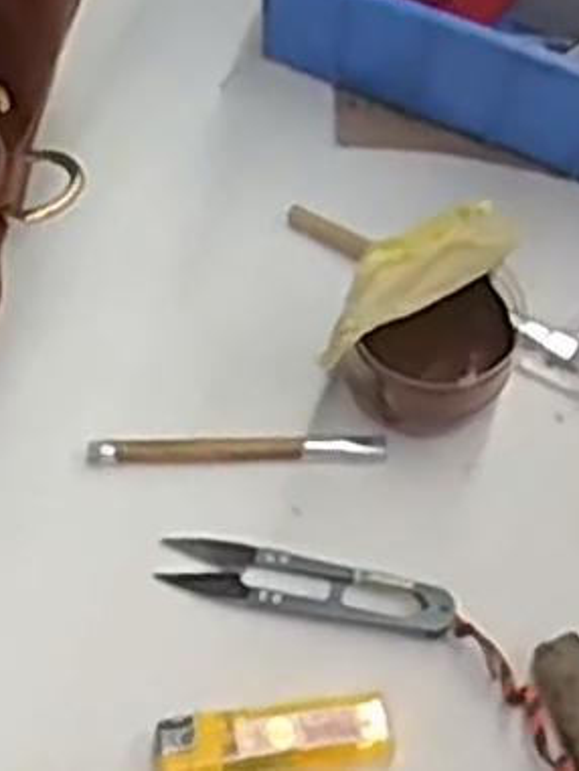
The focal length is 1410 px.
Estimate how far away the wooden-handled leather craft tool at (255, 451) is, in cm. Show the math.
Opposite edges: (85, 453), (388, 447)
True span across the view ~ 11.3 cm
Span in the image = sqrt((388 - 85)**2 + (453 - 447)**2) = 303 px
Depth = focal length * true span / span in the image = 1410 * 11.3 / 303 = 52.6 cm
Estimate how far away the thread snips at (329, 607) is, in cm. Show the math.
Opposite edges: (160, 543), (455, 602)
True span across the view ~ 10.6 cm
Span in the image = sqrt((455 - 160)**2 + (602 - 543)**2) = 301 px
Depth = focal length * true span / span in the image = 1410 * 10.6 / 301 = 49.7 cm
